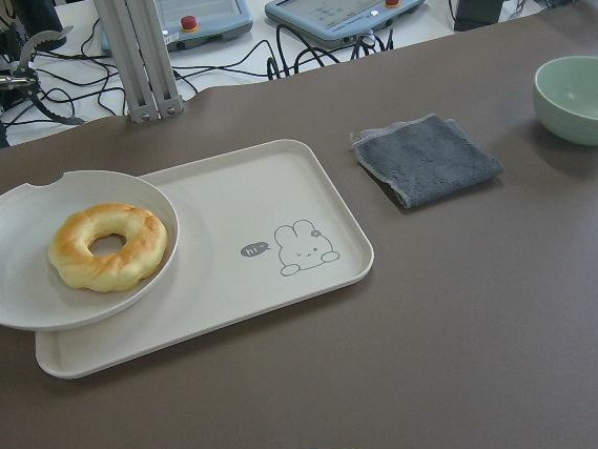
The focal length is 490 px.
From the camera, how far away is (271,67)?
79.7cm

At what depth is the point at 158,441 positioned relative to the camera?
14.22 inches

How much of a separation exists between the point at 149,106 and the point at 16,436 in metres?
0.40

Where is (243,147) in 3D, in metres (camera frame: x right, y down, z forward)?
(-0.067, -0.093, 0.594)

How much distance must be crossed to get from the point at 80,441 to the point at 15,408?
0.07 metres

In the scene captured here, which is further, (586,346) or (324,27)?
(324,27)

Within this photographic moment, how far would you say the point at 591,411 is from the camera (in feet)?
1.19

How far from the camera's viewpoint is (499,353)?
0.40 m

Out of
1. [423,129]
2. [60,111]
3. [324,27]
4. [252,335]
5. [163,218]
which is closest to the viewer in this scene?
[252,335]

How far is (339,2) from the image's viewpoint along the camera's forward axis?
102.1cm

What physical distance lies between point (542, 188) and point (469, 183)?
0.265 feet

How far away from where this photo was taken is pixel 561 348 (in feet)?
1.30

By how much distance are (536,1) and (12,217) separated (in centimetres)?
105.8

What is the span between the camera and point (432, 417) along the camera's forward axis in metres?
0.36

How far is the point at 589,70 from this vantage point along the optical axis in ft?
1.95

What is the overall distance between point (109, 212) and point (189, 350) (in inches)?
6.48

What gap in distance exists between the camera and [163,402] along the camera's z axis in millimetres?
382

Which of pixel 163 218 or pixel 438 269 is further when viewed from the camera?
pixel 163 218

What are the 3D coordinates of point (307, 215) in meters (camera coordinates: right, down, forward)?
(0.009, -0.010, 0.511)

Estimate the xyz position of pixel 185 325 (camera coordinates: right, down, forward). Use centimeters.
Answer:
(-9.9, 8.8, 42.6)

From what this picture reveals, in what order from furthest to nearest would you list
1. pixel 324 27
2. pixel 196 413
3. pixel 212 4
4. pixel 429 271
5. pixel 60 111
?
pixel 212 4, pixel 324 27, pixel 60 111, pixel 429 271, pixel 196 413

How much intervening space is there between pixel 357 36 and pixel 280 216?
56.9 cm

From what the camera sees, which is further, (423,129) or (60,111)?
(60,111)
